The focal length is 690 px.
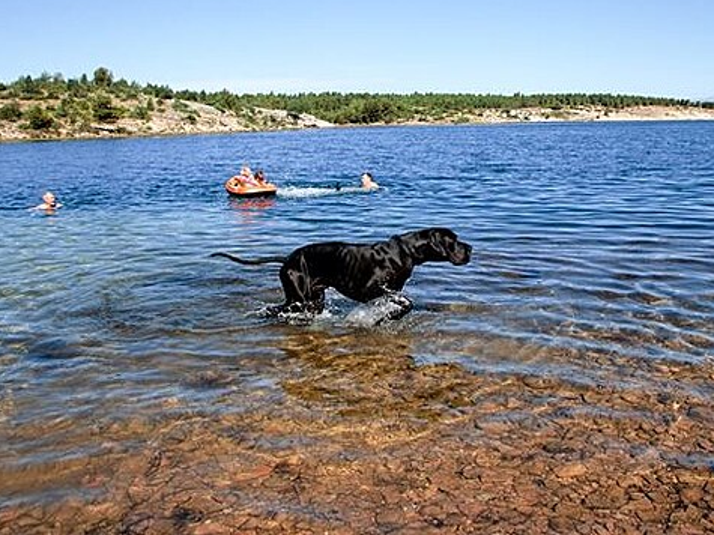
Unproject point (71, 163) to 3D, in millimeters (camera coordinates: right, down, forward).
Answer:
(-21318, -7837, 52528)

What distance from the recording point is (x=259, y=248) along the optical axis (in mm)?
15295

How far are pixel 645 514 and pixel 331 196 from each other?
74.2ft

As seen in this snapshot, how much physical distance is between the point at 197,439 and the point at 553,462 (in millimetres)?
2826

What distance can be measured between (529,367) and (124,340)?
4.83 metres

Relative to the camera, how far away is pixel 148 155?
6021 cm

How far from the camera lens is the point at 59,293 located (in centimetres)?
1114

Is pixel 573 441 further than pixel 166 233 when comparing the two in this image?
No

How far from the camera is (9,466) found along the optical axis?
5392mm

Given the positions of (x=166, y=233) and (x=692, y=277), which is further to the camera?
(x=166, y=233)

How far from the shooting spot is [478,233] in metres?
15.9

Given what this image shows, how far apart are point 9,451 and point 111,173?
38720 millimetres

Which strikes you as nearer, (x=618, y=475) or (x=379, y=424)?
(x=618, y=475)

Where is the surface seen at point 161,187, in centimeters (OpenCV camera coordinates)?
(-903, -374, 3235)

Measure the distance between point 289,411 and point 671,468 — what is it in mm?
3162

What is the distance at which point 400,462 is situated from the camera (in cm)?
513

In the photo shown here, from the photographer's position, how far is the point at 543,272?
36.8 ft

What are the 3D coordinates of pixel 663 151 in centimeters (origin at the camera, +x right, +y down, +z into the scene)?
(2273, -863, 4959)

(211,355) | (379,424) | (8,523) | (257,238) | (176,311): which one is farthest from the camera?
(257,238)

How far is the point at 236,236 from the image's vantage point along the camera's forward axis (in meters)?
17.2

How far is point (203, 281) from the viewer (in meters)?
11.6

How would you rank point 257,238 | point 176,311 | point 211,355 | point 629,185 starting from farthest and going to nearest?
point 629,185
point 257,238
point 176,311
point 211,355

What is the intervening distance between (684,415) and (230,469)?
369cm
